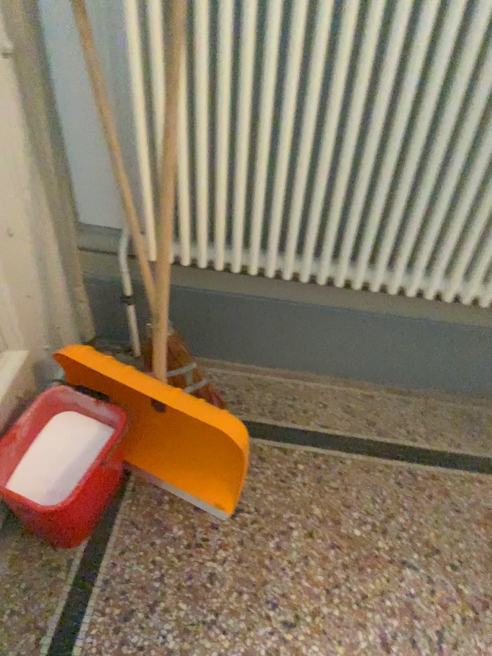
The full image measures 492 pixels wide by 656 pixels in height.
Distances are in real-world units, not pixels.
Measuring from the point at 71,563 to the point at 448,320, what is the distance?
117 centimetres

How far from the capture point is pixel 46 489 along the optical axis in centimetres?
129

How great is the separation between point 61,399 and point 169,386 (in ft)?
0.94

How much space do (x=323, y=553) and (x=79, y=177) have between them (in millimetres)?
1157

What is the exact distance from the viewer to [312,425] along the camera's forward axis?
1.62m

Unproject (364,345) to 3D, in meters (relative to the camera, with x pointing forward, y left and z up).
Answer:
(1.65, -0.36, -0.08)

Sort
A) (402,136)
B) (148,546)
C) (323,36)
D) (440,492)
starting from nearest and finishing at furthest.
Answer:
(323,36) → (402,136) → (148,546) → (440,492)

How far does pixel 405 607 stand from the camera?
127 cm

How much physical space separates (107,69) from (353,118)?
0.57m

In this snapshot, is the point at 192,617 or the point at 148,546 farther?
the point at 148,546

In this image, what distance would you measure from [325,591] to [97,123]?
1.26m

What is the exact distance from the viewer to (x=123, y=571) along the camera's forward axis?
130 centimetres

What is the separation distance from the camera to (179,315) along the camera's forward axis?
5.51 feet

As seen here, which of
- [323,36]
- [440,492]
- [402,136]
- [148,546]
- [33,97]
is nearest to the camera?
[323,36]

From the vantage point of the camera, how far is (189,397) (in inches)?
50.6

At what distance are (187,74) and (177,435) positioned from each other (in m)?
0.89

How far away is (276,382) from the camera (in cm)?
174

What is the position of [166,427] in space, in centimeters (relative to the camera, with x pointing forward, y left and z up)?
(145, 21, -29)

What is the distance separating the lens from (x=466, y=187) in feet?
3.93

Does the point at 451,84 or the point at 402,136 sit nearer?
the point at 451,84

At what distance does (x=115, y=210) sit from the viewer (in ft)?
4.96

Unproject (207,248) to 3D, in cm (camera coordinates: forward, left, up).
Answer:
(140, 10, 19)

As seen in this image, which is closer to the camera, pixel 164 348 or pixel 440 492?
pixel 164 348
